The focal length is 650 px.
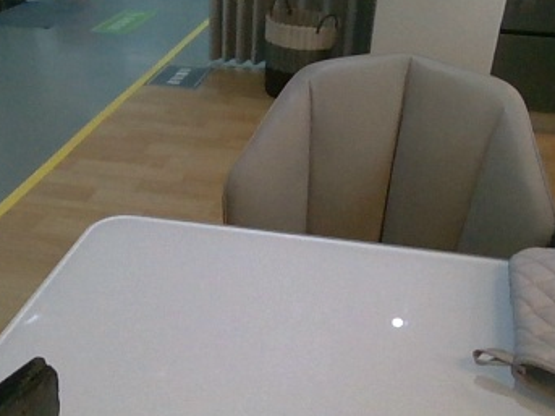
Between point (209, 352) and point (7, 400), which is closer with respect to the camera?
point (7, 400)

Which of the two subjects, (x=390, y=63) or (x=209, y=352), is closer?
(x=209, y=352)

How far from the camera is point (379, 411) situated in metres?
0.561

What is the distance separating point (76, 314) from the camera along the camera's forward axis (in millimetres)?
676

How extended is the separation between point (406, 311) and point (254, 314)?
6.51 inches

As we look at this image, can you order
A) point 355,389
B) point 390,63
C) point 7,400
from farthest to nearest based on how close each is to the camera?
point 390,63
point 355,389
point 7,400

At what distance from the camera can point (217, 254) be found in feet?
2.629

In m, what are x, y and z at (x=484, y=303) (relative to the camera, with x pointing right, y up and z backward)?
(0.231, -0.107, -0.722)

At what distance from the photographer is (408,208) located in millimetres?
950

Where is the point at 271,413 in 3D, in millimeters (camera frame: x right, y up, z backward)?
(-6, -180, -554)

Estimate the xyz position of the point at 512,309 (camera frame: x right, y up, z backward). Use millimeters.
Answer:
(258, -113, -710)

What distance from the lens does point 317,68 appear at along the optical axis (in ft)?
2.961

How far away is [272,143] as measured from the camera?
898 millimetres

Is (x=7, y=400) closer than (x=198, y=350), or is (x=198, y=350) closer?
(x=7, y=400)

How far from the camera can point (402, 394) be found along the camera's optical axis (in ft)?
1.910

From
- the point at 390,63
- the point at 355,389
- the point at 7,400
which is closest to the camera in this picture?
the point at 7,400

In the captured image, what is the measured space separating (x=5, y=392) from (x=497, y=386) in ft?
1.910

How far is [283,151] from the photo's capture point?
35.71 inches

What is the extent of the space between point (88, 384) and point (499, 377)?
1.263 feet

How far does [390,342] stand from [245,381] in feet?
0.521

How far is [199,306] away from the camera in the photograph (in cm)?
69.7

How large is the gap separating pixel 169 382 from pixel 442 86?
0.543 metres

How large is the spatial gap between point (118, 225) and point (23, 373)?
2.581ft
